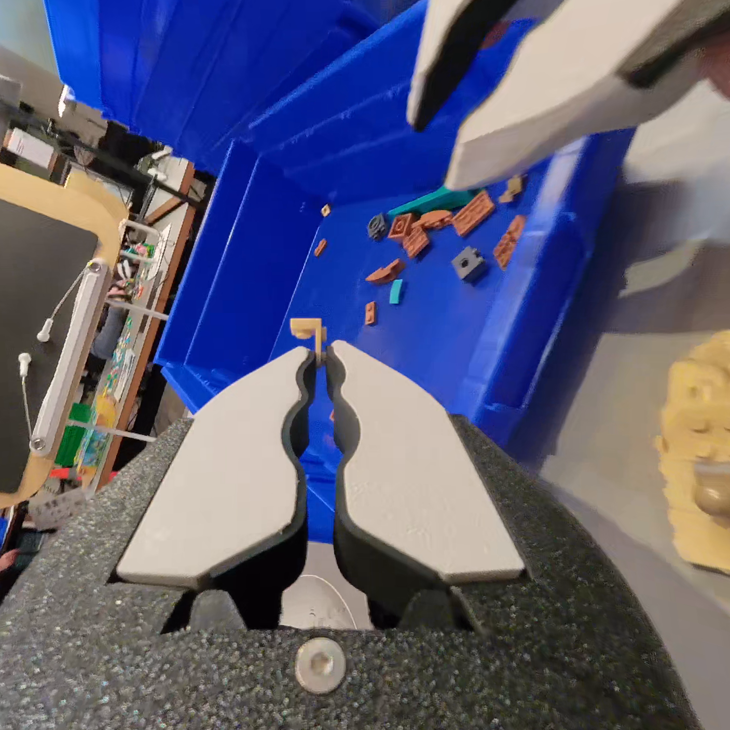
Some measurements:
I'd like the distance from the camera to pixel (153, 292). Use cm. 157.6
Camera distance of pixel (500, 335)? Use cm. 16.8
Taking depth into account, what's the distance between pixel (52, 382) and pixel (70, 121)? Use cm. 427.5
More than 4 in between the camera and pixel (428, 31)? Yes.
